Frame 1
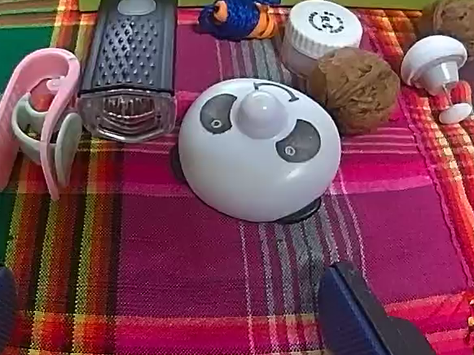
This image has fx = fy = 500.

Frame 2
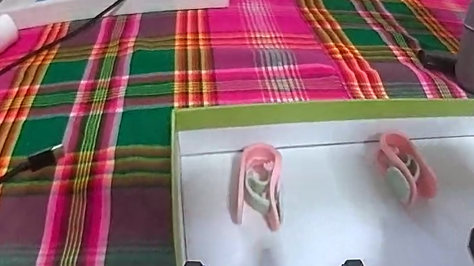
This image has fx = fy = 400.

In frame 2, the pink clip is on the right.
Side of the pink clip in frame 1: left.
